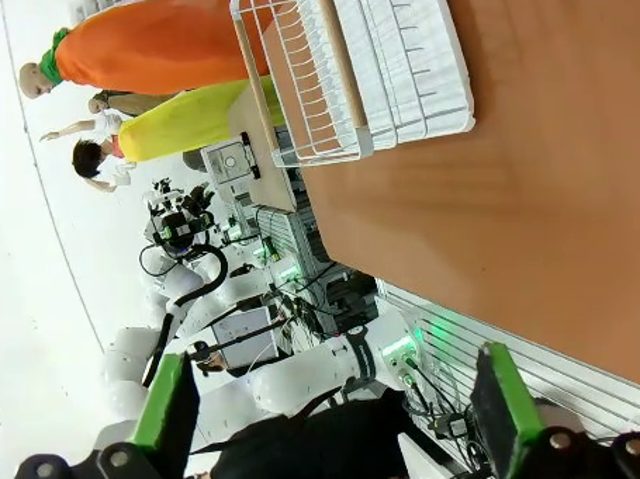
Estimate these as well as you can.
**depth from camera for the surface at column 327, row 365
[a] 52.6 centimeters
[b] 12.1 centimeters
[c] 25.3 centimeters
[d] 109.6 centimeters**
d

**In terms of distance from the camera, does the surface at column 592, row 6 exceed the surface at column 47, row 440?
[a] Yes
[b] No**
b

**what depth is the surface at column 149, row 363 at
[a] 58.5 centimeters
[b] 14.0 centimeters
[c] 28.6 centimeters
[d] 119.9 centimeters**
d

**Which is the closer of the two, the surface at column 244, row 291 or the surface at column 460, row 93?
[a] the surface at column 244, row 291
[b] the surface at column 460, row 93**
b

